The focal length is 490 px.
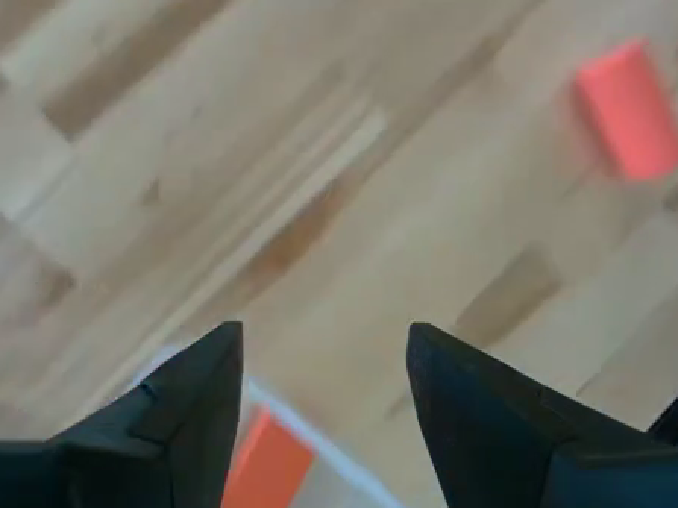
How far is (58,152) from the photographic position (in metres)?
0.195

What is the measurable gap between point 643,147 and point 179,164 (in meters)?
0.222

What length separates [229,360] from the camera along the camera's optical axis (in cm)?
8.5

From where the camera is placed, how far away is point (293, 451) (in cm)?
21.2

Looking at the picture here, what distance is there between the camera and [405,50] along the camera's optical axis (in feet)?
0.776

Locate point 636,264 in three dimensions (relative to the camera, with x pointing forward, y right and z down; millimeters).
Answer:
(284, 161, 6)

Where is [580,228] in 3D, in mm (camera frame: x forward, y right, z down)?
(272, 126, -13)

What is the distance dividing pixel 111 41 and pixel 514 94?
191 millimetres

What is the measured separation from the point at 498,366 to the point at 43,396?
7.78 inches

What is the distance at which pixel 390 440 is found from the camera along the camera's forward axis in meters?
0.250

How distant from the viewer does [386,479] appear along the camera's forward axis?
0.823 ft

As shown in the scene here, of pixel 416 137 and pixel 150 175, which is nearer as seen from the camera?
pixel 150 175

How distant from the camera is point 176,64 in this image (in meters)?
0.206

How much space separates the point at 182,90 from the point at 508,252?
0.177 metres

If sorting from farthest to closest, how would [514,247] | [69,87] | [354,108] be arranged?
[514,247] → [354,108] → [69,87]

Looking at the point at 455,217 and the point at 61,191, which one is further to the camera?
the point at 455,217

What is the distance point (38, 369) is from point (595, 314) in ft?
0.918

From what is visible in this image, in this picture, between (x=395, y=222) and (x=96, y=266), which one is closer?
(x=96, y=266)

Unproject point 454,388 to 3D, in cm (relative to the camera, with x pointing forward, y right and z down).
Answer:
(8.5, 1.9, 2.3)

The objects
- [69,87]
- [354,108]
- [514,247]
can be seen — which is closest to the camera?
[69,87]

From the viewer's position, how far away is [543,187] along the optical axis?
0.264 meters

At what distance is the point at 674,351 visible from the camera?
0.973 feet

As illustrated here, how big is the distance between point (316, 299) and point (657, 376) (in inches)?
8.11
